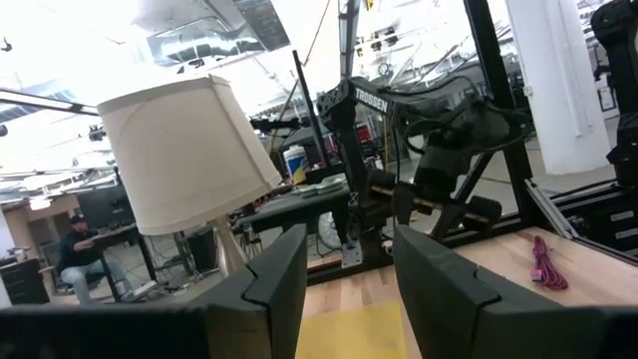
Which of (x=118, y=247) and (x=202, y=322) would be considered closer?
(x=202, y=322)

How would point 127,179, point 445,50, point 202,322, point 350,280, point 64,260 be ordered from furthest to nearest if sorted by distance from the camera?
point 445,50
point 64,260
point 350,280
point 127,179
point 202,322

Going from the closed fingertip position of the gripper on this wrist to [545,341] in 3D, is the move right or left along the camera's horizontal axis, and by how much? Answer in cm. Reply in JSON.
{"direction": "right", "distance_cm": 2.0}

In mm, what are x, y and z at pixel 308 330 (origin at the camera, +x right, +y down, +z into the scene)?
(-21, 229, 502)

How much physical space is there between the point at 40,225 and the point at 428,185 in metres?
5.22

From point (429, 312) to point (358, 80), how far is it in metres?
0.59

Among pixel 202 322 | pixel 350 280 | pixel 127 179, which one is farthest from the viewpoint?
pixel 350 280

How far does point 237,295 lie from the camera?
61 mm

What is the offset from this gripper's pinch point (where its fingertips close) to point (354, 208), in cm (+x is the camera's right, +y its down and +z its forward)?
(6.4, 3.8, 62.8)

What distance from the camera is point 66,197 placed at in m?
4.19

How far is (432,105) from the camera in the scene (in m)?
0.49

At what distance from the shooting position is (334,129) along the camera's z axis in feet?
2.31

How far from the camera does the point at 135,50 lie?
337.8 cm

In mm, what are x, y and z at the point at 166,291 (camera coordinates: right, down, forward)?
(-1825, 1271, 3784)

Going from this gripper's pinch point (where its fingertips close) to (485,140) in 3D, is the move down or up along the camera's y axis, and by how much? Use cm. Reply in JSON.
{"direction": "up", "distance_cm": 7.9}

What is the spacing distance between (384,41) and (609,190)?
4158 mm

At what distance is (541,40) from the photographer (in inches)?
132.59

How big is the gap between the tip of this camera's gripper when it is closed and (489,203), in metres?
0.41

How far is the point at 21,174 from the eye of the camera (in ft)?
13.48

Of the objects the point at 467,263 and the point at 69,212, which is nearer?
the point at 467,263

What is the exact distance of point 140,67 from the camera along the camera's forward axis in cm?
352.6

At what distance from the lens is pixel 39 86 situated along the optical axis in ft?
11.30

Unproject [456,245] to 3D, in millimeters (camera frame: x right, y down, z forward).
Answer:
(332, 153, 797)

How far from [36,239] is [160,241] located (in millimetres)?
1555

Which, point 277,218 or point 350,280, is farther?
point 277,218

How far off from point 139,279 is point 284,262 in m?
4.68

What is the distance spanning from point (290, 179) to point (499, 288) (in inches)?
67.23
